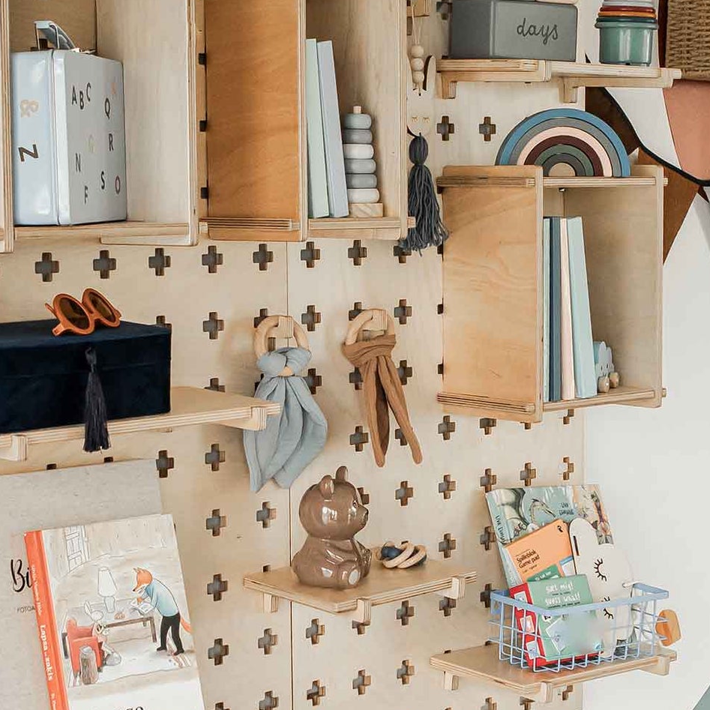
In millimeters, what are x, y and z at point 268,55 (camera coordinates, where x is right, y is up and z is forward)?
(-97, 335, 1655)

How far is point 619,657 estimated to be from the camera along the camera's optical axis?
7.09ft

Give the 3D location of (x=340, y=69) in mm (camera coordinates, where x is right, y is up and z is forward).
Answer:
(-19, 346, 1800)

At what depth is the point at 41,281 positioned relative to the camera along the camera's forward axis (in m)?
1.67

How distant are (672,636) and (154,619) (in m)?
0.87

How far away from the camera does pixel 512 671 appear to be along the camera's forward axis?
2.03 m

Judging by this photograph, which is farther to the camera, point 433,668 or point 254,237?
point 433,668

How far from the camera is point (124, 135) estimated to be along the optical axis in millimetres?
1603

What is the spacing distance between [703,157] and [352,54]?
856 mm

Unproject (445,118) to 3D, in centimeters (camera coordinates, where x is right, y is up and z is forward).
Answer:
(12, 32, 204)

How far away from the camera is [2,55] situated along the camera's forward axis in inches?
55.2

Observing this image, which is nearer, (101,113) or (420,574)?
(101,113)

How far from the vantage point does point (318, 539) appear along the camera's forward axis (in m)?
1.83

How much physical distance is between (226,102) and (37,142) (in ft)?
1.01

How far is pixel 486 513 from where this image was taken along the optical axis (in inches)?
84.4

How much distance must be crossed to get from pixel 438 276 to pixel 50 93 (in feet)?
2.42

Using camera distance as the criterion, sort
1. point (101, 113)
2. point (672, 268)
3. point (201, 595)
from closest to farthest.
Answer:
1. point (101, 113)
2. point (201, 595)
3. point (672, 268)

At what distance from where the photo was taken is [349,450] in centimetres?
198

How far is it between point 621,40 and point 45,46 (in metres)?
0.91

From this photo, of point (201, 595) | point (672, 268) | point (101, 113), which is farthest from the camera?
point (672, 268)

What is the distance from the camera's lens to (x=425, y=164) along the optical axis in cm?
194

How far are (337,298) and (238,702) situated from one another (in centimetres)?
53
